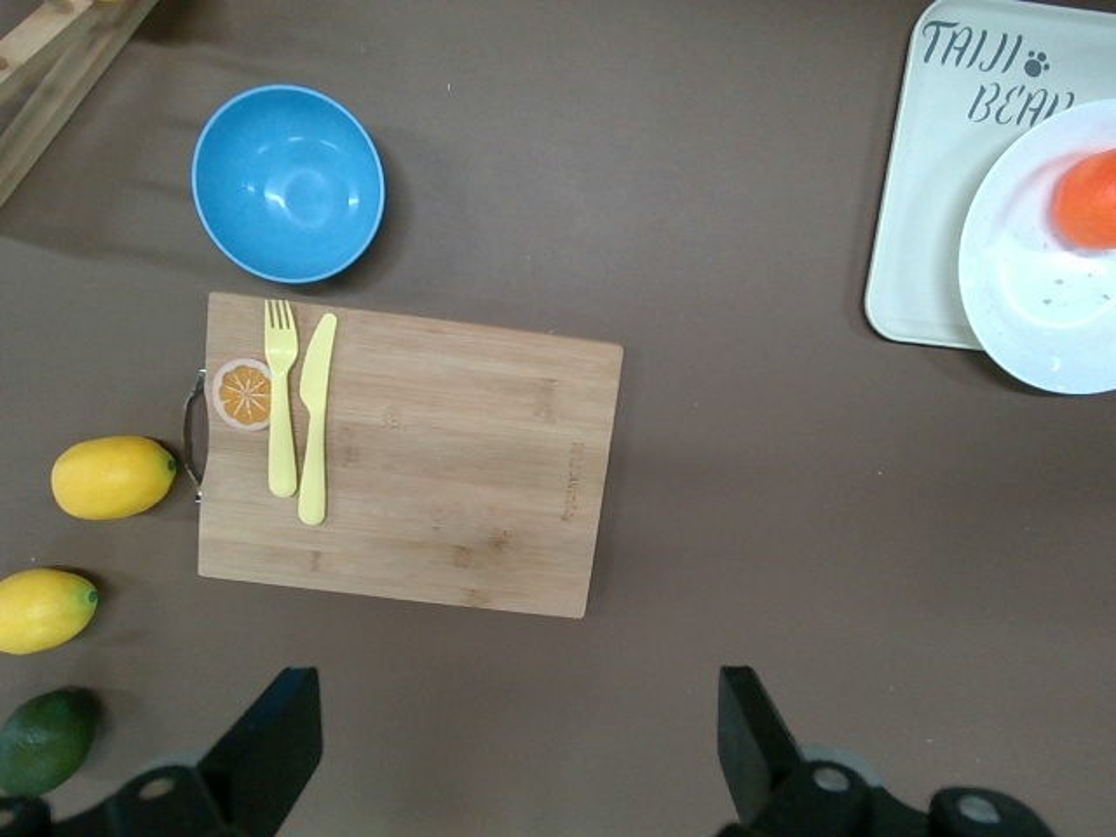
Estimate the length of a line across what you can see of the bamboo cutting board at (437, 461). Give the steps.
Actual span ≈ 32.0 cm
Endpoints: (210, 434), (602, 482)
Span in pixels = √((602 − 210)² + (482 − 434)²) = 395 px
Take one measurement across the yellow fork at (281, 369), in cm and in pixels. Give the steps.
Actual span ≈ 15.7 cm
Endpoints: (281, 300), (281, 496)
Span in pixels = 496 − 300 = 196 px
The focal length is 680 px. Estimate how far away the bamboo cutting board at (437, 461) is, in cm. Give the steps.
Depth = focal length × actual span ÷ span in pixels = 680 × 32.0 ÷ 395 = 55.1 cm
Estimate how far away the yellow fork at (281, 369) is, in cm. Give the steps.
Depth = focal length × actual span ÷ span in pixels = 680 × 15.7 ÷ 196 = 54.5 cm
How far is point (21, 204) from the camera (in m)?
0.520
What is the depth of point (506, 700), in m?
0.606
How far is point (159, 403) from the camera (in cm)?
54.9
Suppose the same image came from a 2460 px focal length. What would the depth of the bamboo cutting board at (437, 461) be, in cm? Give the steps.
Depth = focal length × actual span ÷ span in pixels = 2460 × 32.0 ÷ 395 = 199.3 cm
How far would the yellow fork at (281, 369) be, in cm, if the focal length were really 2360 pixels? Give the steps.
Depth = focal length × actual span ÷ span in pixels = 2360 × 15.7 ÷ 196 = 189.0 cm
